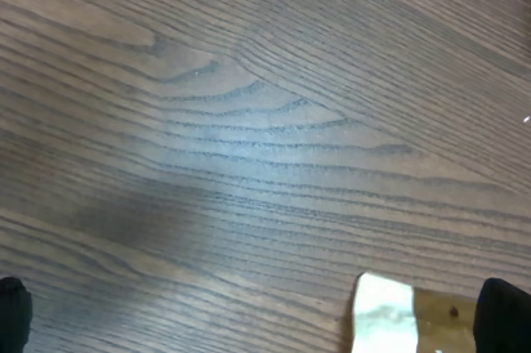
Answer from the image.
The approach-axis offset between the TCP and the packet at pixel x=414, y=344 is 11.9 cm.
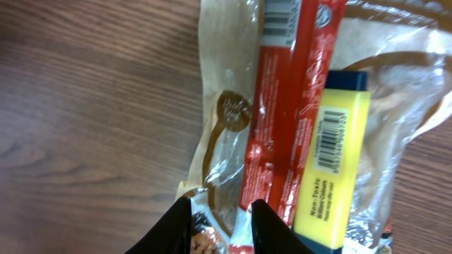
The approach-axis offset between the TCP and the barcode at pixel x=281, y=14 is 2.6 cm.
